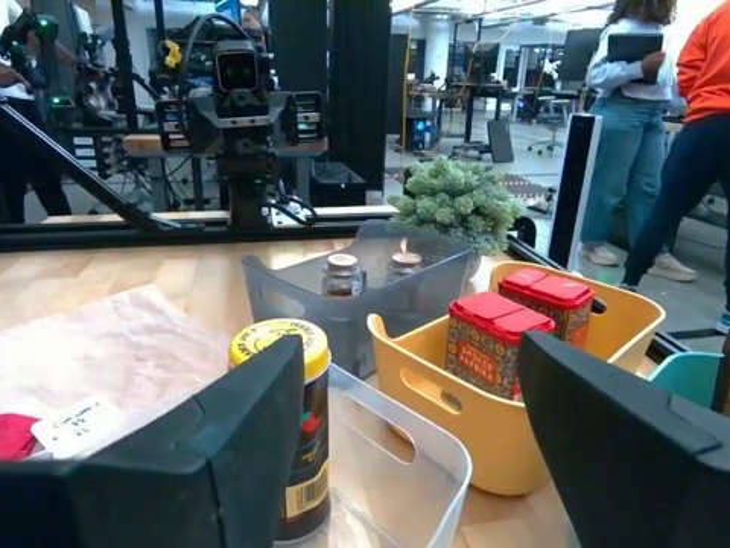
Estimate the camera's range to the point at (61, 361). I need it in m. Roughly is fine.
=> ~0.38 meters
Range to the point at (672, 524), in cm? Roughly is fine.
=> ~6 centimeters
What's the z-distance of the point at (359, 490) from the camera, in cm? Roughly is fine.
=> ~28 centimeters
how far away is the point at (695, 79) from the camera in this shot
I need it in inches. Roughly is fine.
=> ~82 inches
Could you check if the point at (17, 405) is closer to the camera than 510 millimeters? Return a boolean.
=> True
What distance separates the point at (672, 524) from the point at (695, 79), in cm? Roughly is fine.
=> ~258 centimeters
